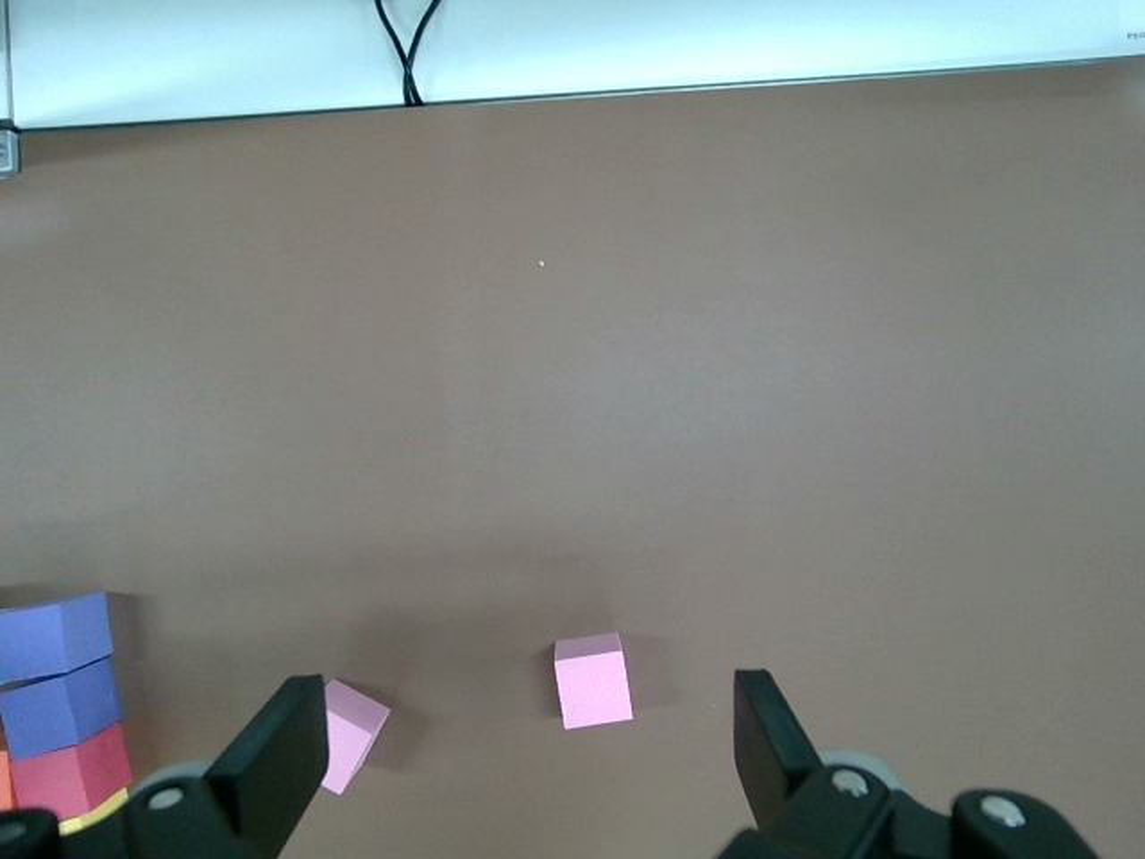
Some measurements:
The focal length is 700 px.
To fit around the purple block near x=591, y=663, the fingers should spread 6 cm.
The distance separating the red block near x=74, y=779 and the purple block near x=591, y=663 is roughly 47 cm.
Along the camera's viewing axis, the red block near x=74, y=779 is 60 cm out.
